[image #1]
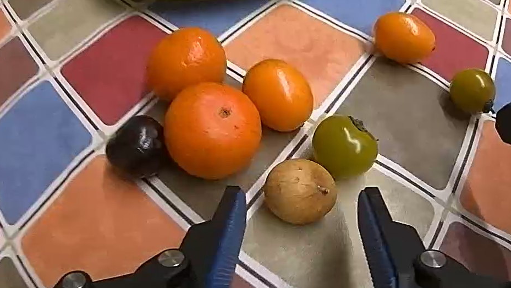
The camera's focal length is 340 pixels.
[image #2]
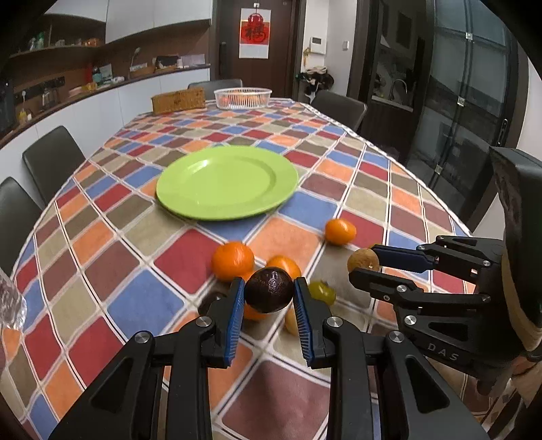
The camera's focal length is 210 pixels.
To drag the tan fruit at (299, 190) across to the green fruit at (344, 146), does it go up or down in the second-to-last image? up
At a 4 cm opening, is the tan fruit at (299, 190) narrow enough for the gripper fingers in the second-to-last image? Yep.
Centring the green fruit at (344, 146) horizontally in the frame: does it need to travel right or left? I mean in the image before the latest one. left
